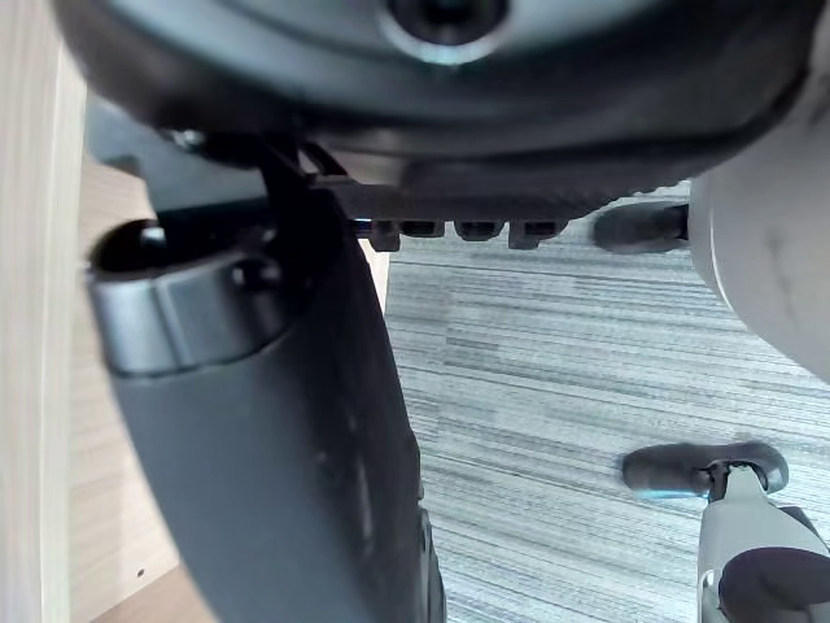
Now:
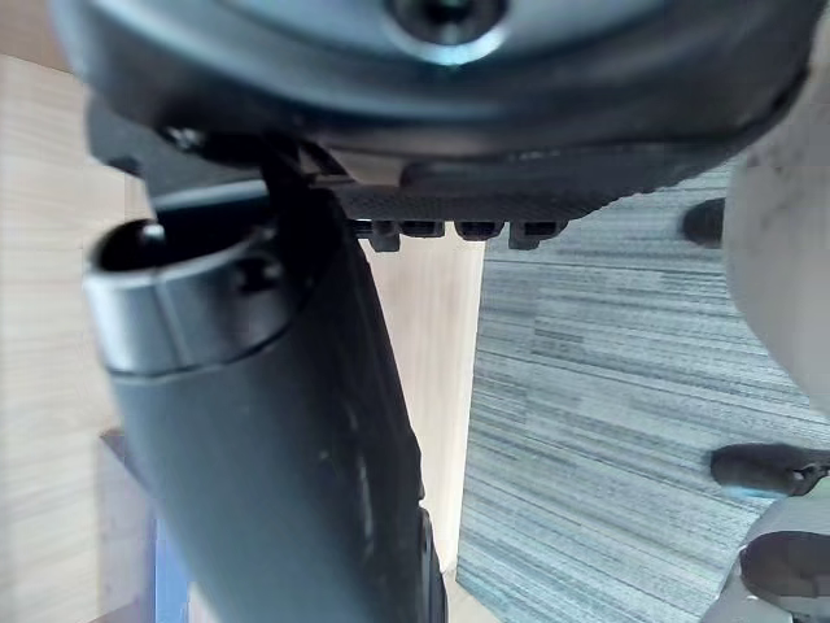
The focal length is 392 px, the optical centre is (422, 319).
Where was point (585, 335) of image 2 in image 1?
[500, 343]
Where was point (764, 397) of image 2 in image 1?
[668, 398]
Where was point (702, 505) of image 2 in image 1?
[615, 510]
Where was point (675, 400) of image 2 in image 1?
[588, 406]
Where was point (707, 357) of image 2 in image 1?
[617, 361]
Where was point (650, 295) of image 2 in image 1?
[564, 300]
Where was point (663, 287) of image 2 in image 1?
[576, 292]
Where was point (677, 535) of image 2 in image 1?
[593, 543]
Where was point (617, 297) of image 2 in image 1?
[532, 303]
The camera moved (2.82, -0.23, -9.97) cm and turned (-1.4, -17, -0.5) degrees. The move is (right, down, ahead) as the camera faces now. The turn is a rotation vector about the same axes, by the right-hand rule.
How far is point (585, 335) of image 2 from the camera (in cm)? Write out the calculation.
Match in image 1: (500, 343)
Lens distortion: small
Corrected for the turn = (500, 343) rotated by (1.4, 17, 0.5) degrees = (632, 337)
Parallax in x = 632 − 585 = 47 px
Pixels from centre = 632 − 422 = 210 px
Depth = (focal length × move right − pixels from centre × move ahead) ÷ parallax = (392 × 2.82 − 210 × (-9.97)) ÷ 47 = (1105.44 − (-2093.7)) ÷ 47 = 3199.14 ÷ 47 = 68.1 cm
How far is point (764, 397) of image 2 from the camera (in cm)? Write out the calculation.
Match in image 1: (668, 398)
Lens distortion: small
Corrected for the turn = (668, 398) rotated by (1.4, 17, 0.5) degrees = (871, 413)
Parallax in x = 871 − 764 = 107 px
Pixels from centre = 871 − 422 = 449 px
Depth = (focal length × move right − pixels from centre × move ahead) ÷ parallax = (392 × 2.82 − 449 × (-9.97)) ÷ 107 = (1105.44 − (-4476.53)) ÷ 107 = 5581.97 ÷ 107 = 52.2 cm
